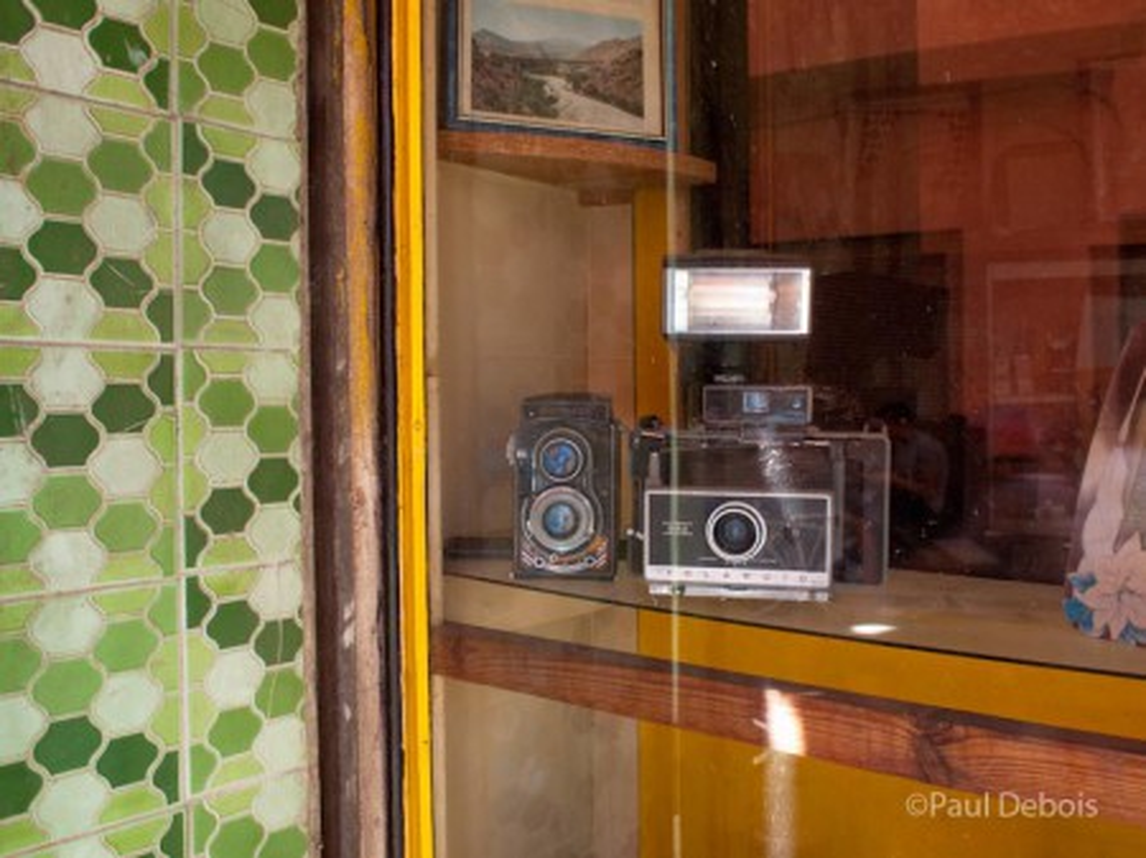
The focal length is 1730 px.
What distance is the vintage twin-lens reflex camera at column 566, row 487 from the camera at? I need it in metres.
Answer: 1.33 metres
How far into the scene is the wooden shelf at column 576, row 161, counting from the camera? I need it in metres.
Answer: 1.37 metres
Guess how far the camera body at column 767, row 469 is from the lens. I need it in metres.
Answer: 1.29 metres
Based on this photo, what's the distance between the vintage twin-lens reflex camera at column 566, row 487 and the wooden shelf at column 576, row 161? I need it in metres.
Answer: 0.26 metres
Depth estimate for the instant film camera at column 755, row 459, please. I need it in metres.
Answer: 1.29 metres
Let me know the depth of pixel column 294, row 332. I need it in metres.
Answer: 1.16 metres
